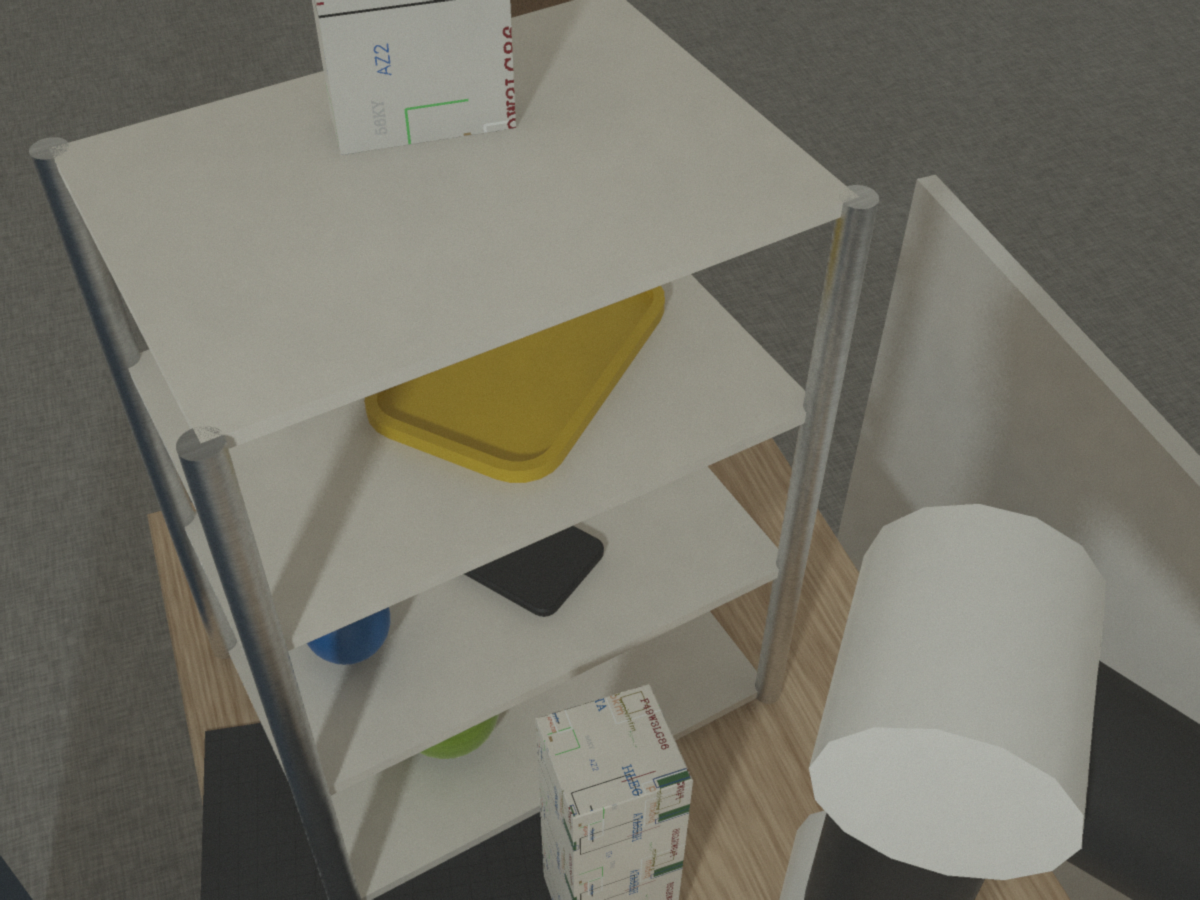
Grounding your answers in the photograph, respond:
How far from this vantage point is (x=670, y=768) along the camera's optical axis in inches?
29.37

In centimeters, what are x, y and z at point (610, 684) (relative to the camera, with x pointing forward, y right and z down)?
(102.1, 0.8, 18.3)

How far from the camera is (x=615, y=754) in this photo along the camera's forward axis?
29.60 inches

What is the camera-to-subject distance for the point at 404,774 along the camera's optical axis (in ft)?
3.17

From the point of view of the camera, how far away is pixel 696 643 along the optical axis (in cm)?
104.7

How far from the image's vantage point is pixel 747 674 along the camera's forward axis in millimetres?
1028

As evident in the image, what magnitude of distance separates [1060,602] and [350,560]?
370mm

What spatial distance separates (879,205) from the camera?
8.560ft

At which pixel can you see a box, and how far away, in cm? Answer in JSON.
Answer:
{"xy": [612, 800], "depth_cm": 73.2}

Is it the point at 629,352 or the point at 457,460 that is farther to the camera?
the point at 629,352

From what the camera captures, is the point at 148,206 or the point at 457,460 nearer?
the point at 148,206

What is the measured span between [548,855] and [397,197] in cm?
44.9

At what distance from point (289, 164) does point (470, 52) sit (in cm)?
11.3

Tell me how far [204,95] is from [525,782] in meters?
2.30

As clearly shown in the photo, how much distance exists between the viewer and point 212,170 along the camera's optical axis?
0.69 meters

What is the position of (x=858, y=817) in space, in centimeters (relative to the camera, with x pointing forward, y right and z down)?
(54.2, 10.7, 15.2)

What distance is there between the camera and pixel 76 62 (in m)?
2.95
